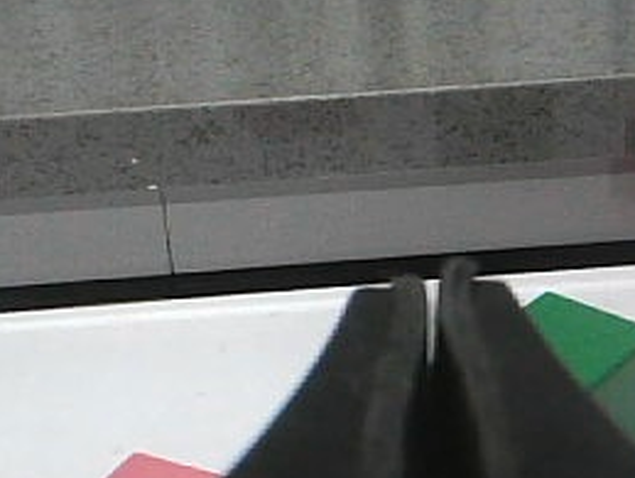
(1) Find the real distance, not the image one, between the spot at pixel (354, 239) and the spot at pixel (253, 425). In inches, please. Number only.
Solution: 4.8
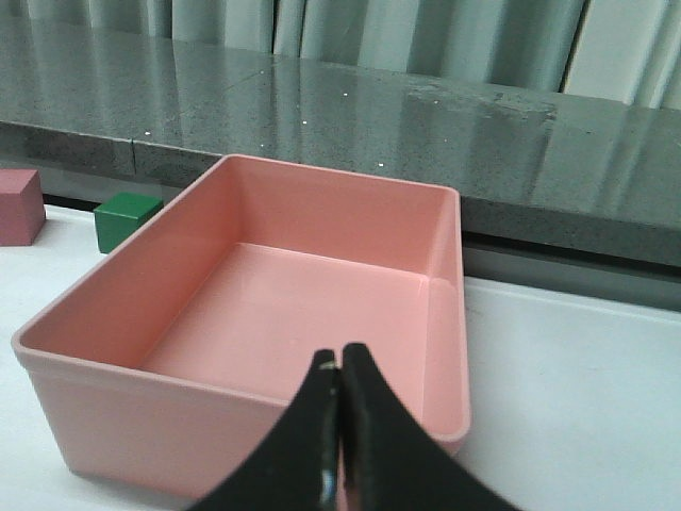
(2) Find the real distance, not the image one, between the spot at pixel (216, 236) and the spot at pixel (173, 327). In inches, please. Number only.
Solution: 4.4
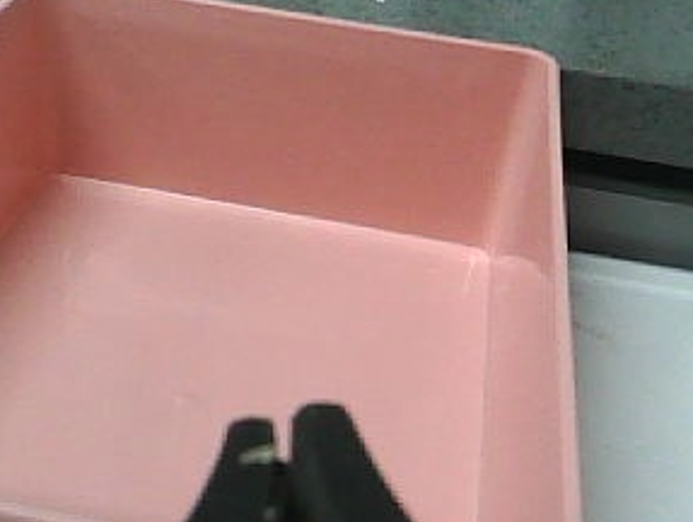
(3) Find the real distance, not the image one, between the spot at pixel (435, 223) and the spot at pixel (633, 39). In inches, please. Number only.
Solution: 5.2
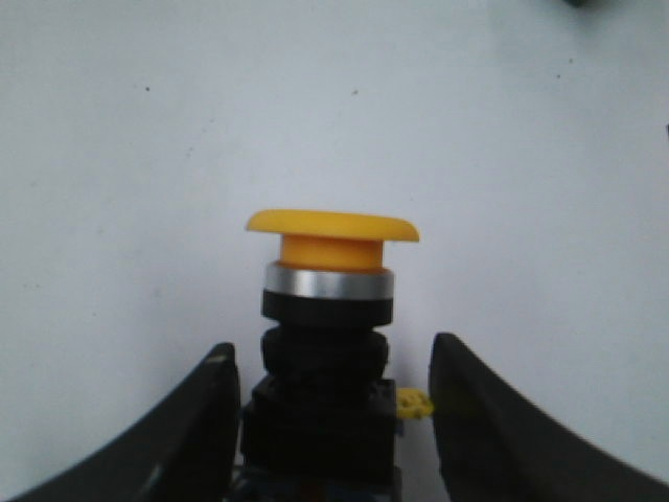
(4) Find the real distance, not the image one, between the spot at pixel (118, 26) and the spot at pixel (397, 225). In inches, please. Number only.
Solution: 5.0
